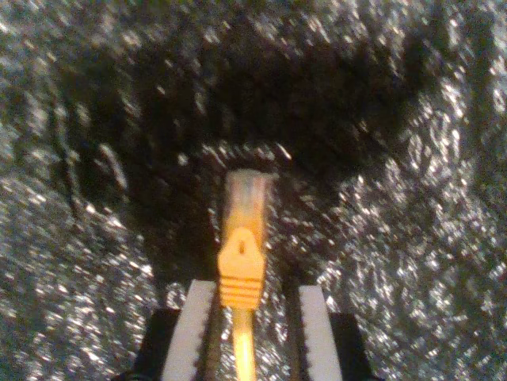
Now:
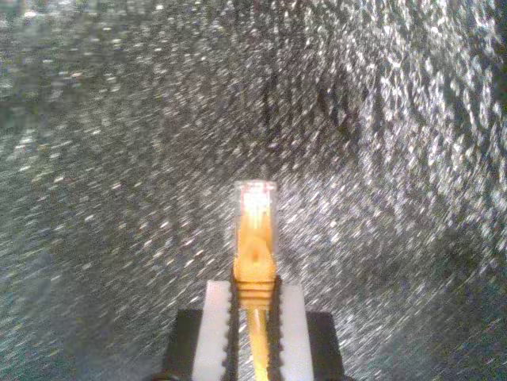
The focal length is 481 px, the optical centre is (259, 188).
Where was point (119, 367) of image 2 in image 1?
out of view
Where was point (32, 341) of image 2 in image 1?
out of view
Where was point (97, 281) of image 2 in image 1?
out of view
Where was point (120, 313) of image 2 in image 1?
out of view
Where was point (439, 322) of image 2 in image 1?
out of view
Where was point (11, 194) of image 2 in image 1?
out of view
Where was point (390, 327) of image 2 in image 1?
out of view
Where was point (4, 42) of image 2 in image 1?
out of view
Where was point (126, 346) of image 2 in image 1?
out of view
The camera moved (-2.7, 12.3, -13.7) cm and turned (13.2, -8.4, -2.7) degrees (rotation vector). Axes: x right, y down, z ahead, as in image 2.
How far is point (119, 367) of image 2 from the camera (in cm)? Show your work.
Same point in image 1: out of view, so can't triangulate
Estimated depth ≈ 31.4 cm
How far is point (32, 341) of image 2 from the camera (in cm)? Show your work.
Same point in image 1: out of view, so can't triangulate
Estimated depth ≈ 31.0 cm
